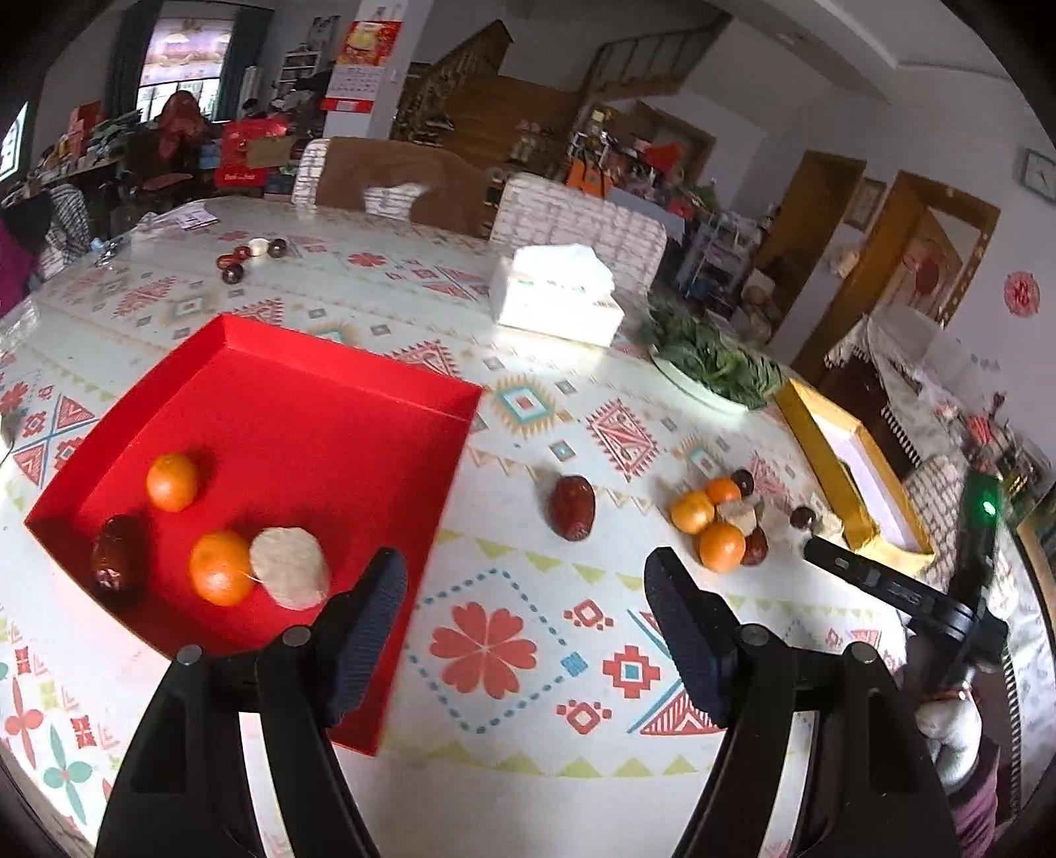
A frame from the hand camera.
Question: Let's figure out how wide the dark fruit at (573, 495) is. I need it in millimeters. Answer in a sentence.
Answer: A gripper closing on the dark fruit at (573, 495) needs an opening of about 29 mm.

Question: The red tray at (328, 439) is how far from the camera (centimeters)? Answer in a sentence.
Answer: From the lens, the red tray at (328, 439) is about 24.6 cm away.

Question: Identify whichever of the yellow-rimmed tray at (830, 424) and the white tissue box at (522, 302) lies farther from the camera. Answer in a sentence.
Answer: Between the white tissue box at (522, 302) and the yellow-rimmed tray at (830, 424), the one that lies farther from the camera is the yellow-rimmed tray.

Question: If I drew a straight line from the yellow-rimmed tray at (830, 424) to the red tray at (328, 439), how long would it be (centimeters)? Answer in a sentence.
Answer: The distance from the yellow-rimmed tray at (830, 424) to the red tray at (328, 439) is 75.7 cm.

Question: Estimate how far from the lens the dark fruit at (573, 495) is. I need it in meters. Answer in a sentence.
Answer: The range from the camera to the dark fruit at (573, 495) is 0.254 m.

